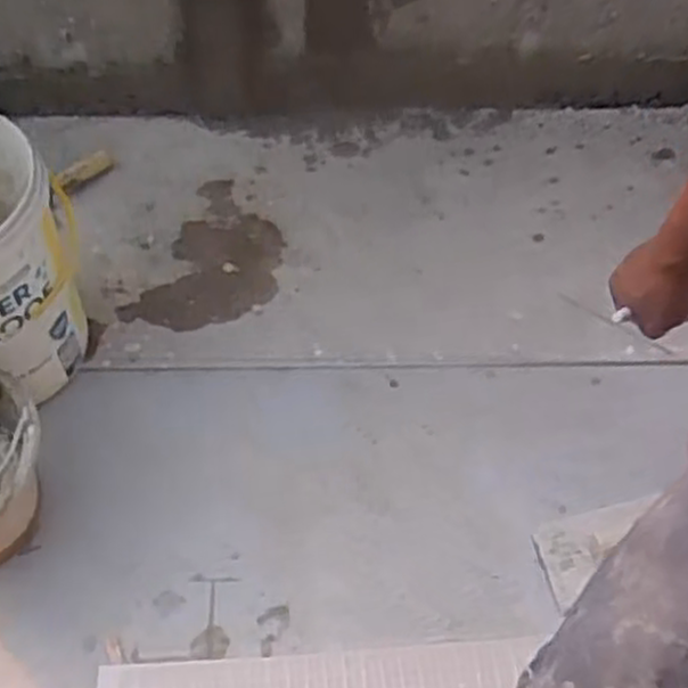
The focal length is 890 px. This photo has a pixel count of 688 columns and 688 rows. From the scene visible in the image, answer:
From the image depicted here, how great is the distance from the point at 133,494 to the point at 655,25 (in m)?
1.165

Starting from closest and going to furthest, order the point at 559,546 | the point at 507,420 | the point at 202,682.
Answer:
the point at 202,682, the point at 559,546, the point at 507,420

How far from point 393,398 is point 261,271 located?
13.50 inches

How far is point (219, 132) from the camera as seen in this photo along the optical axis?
5.761 ft

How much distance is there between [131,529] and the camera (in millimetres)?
1242

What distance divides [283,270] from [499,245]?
0.379 meters

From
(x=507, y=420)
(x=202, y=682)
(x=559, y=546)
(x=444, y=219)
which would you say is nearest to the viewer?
(x=202, y=682)

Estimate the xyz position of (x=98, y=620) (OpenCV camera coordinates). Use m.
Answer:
(-0.329, 0.370, 1.168)

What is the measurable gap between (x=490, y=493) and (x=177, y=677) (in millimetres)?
543

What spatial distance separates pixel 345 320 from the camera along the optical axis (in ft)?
4.884

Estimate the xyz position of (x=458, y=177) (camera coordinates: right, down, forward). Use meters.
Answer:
(0.209, -0.305, 1.655)

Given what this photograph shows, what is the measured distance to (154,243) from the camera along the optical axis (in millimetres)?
1538

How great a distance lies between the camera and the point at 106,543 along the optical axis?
1223 millimetres

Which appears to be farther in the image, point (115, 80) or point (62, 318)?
point (115, 80)

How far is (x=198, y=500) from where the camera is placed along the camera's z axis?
127.3cm

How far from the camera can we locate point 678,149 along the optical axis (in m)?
1.571

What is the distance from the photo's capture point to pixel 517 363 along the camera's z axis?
144.3cm

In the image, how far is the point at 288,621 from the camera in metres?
1.189

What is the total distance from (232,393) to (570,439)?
533 mm

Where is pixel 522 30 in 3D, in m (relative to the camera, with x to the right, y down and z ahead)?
(0.311, -0.548, 1.594)

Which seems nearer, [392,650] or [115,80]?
[392,650]

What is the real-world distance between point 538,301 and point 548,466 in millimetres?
287

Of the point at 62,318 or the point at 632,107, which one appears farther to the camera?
the point at 632,107
